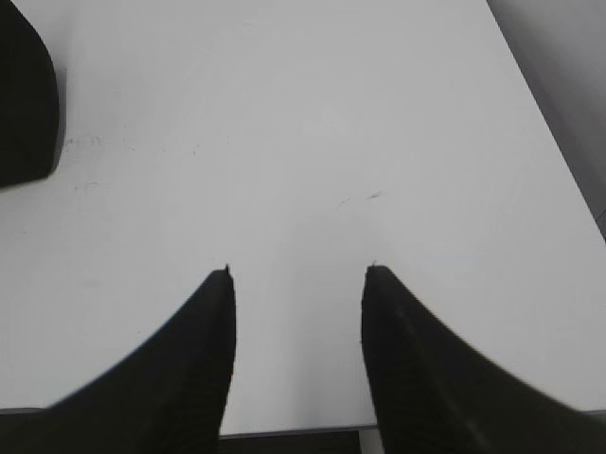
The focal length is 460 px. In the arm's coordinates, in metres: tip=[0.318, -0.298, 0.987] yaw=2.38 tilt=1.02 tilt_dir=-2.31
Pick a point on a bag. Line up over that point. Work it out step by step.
Bag: at (24, 104)
Spot straight below the gripper: (309, 434)
Gap right in the picture ≈ -0.225 m
Gap up in the picture ≈ 0.242 m
Picture right, in the arm's axes = (cos(yaw), sin(yaw)) = (cos(2.38), sin(2.38)) = (-0.724, 0.690)
Picture up, in the arm's axes = (-sin(yaw), cos(yaw)) = (-0.690, -0.724)
Move = gap right · picture right + gap up · picture up = -0.225 · (-0.724, 0.690) + 0.242 · (-0.690, -0.724) = (-0.004, -0.330) m
Target = tip + move = (0.318, -0.298) + (-0.004, -0.330) = (0.314, -0.628) m
Distance to move = √((-0.004)² + (-0.330)²) = 0.330 m
Lined up before moving (within 0.02 m)? 0.330 ≥ 0.02, so no
